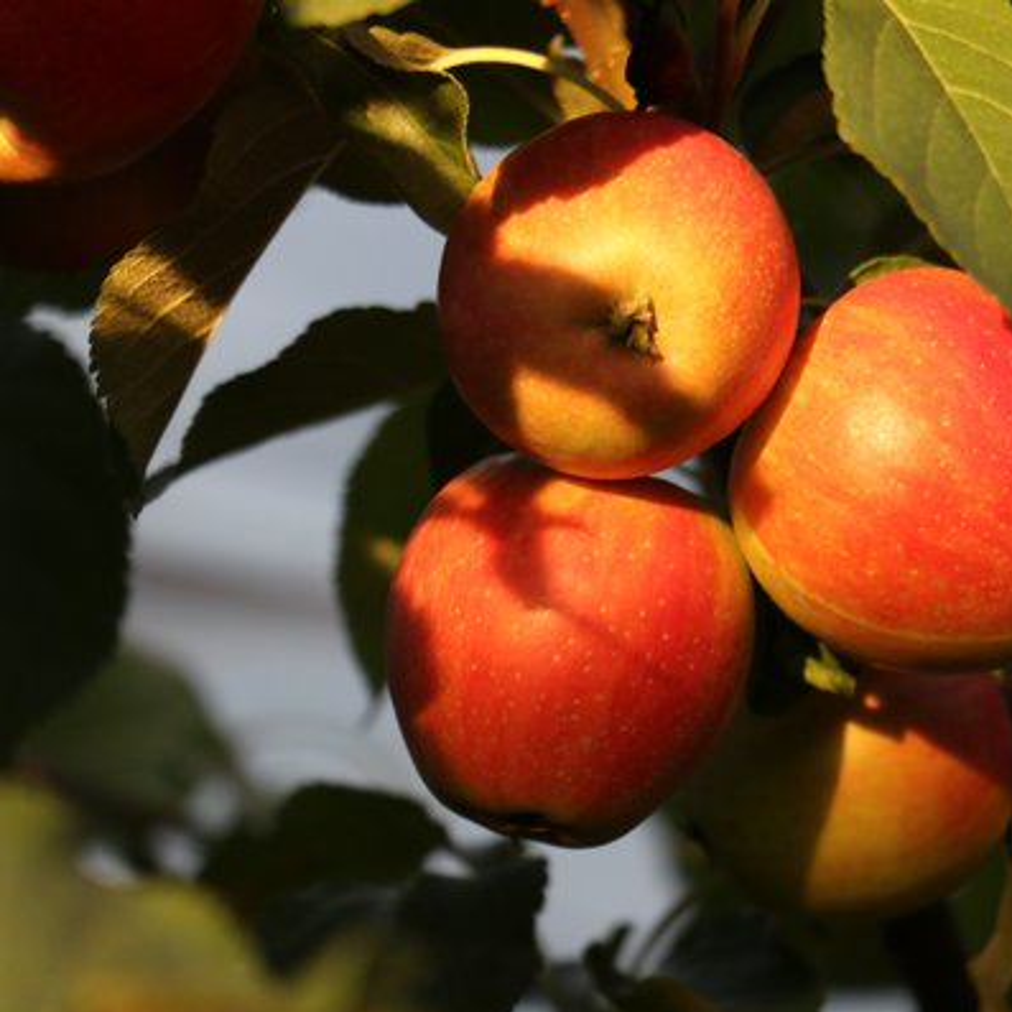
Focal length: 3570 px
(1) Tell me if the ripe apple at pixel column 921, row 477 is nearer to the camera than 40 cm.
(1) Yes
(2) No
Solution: (2) No
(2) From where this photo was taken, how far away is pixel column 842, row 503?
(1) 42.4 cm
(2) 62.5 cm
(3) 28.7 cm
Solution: (2) 62.5 cm
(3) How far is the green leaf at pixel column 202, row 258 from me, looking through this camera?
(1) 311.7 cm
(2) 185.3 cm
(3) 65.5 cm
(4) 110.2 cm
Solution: (3) 65.5 cm
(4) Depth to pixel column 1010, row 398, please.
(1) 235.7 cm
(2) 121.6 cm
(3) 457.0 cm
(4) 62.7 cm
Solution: (4) 62.7 cm
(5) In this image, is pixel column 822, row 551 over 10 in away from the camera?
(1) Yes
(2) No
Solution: (1) Yes
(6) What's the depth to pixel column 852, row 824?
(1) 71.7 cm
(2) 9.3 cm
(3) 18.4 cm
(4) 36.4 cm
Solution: (1) 71.7 cm
